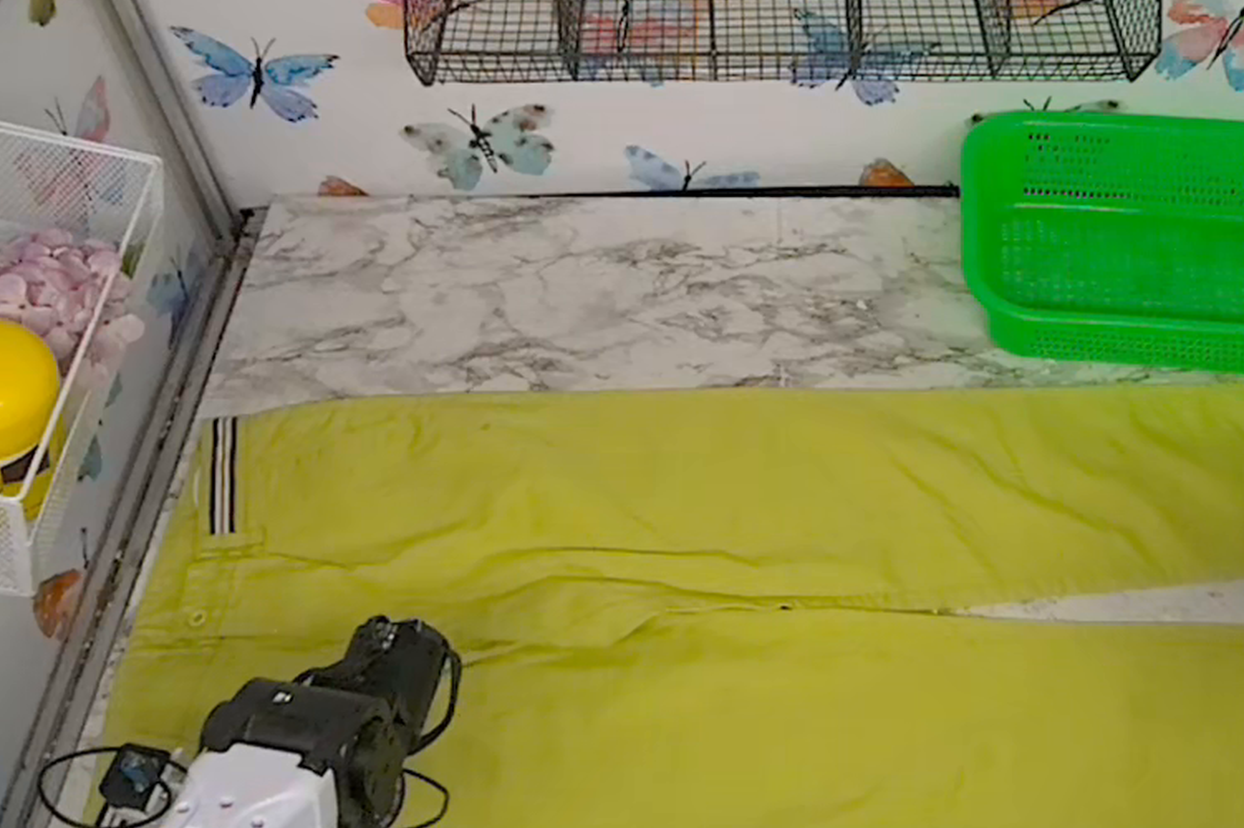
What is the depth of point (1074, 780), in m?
0.879
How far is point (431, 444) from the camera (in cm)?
105.1
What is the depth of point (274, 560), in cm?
96.9
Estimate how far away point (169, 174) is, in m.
1.177
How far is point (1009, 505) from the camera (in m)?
1.022
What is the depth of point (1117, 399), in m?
1.100
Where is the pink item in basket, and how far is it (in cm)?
(77, 290), 70.1 cm
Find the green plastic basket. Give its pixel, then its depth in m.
(1186, 244), 1.215 m
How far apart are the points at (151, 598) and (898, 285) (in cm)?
68.9
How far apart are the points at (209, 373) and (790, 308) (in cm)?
53.0
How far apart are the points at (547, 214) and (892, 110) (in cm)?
35.6
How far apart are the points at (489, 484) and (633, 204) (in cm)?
35.7
